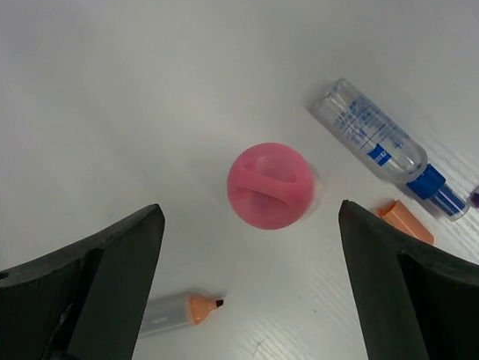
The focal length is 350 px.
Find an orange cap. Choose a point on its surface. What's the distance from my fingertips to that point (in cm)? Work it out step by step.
Where the fingertips would meet: at (250, 210), depth ≈ 14.9 cm
Orange cap: at (395, 213), depth ≈ 24.9 cm
Ahead = object depth - fingertip depth = 24.9 - 14.9 = 10.0 cm
Right of the fingertips ≈ 10.0 cm
Down from the fingertips ≈ 1.5 cm
Straight-line distance = √(ahead² + right² + down²) = √(10.0² + 10.0² + 1.5²) = 14.2 cm
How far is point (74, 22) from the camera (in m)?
0.329
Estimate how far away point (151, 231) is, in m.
0.134
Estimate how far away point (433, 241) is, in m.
0.252
